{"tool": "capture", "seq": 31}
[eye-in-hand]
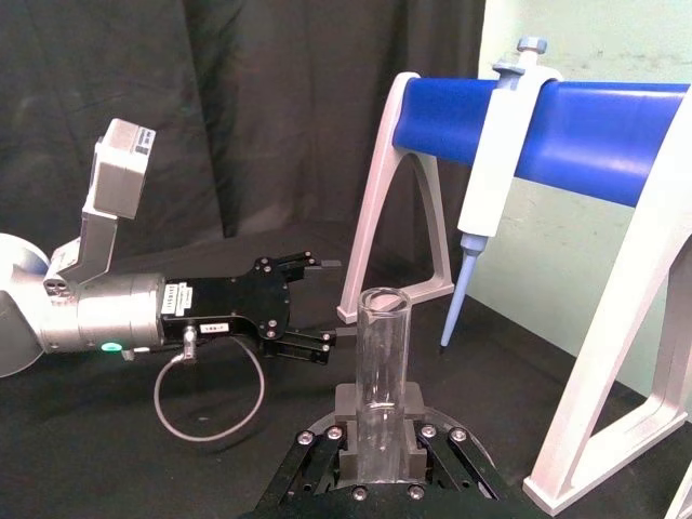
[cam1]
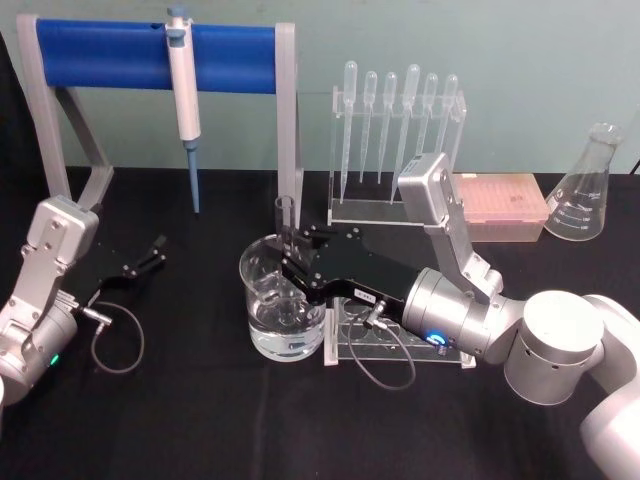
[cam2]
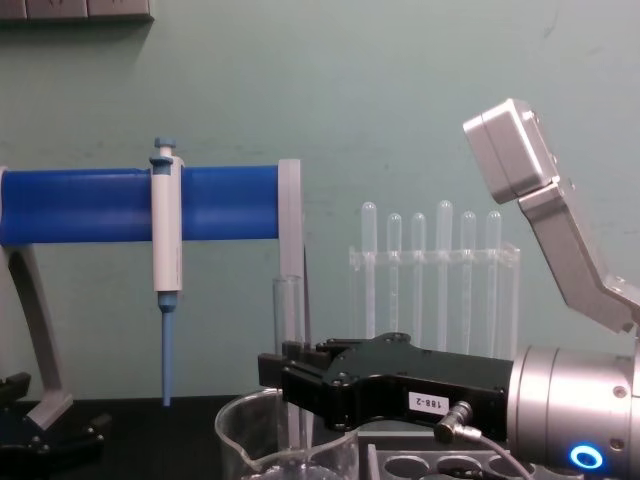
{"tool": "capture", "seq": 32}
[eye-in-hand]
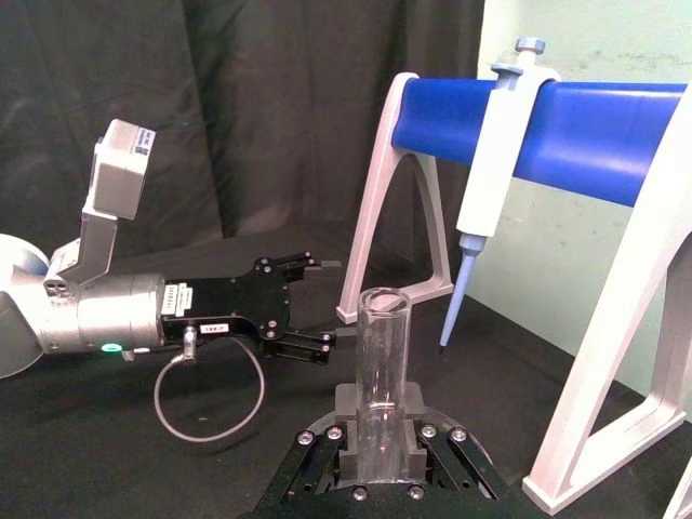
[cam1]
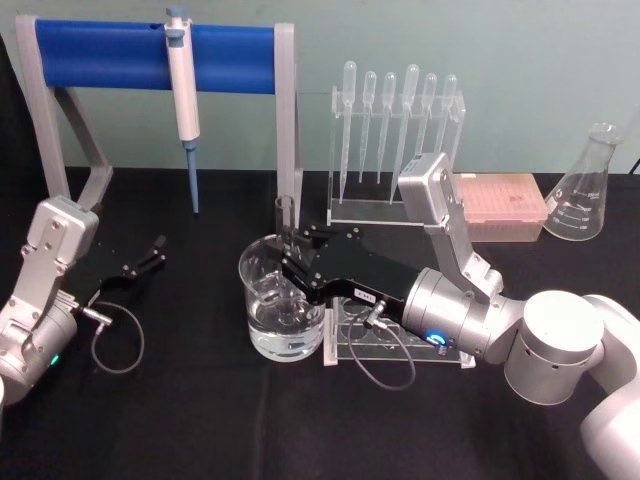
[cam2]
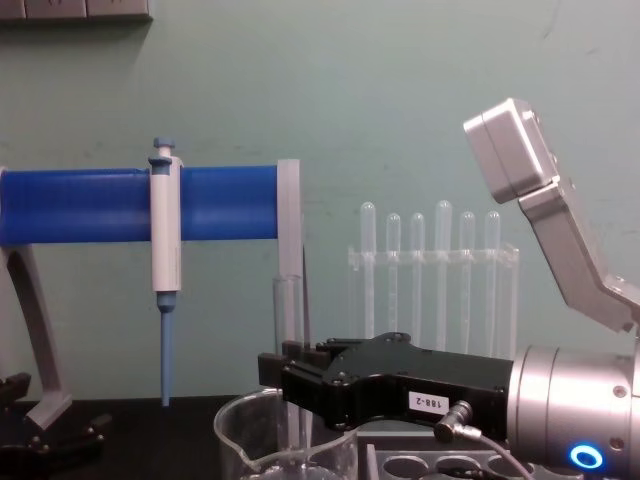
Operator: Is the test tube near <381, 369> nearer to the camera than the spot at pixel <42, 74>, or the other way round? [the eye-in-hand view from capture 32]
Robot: The closer one is the test tube near <381, 369>.
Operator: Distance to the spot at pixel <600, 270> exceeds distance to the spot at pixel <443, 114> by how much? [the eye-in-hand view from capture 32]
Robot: 335 mm, approximately.
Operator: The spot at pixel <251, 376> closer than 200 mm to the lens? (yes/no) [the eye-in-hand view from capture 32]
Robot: No.
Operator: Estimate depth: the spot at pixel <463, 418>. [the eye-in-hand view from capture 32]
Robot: Around 383 mm.
